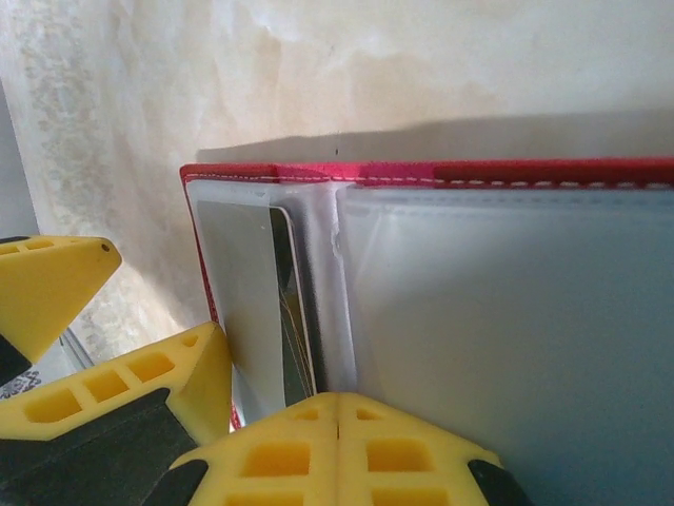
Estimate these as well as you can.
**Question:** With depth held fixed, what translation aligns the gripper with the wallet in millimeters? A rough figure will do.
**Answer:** Right by 23 mm and up by 38 mm.

